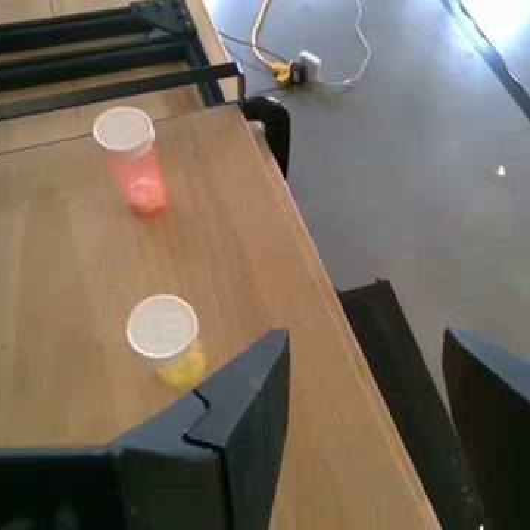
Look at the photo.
What advance is still needed to bring the fingertips level with the white cap located at (164,321)? -> 6.9cm
What advance is still needed to bring the fingertips level with the pink bottle located at (124,133)? -> 13.2cm
Identify whether the end effector should move up or down in the wrist image to point at the pink bottle located at (124,133). -> Up
Work out how far left or right the white cap located at (164,321) is from the claw. -> Left by 7.5cm
